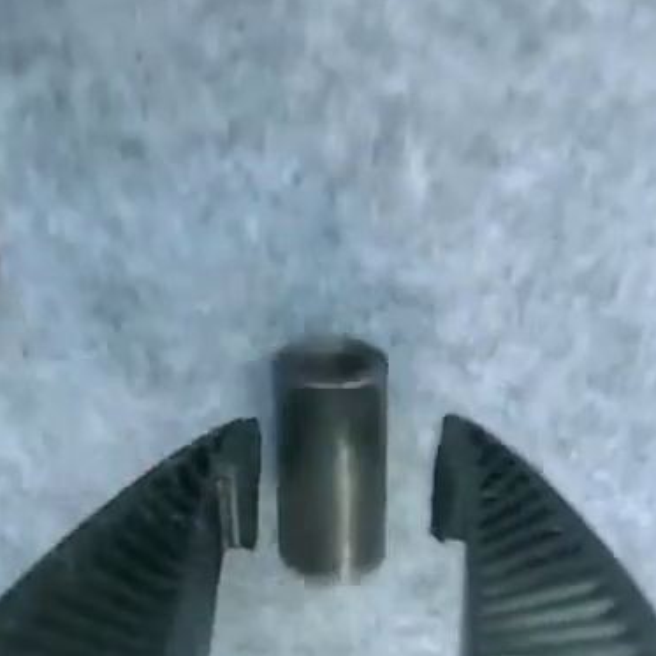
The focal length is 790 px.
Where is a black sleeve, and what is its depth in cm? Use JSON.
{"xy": [331, 393], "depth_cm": 10.8}
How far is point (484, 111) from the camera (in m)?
0.120
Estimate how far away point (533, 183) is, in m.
0.124
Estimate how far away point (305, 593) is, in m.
0.151
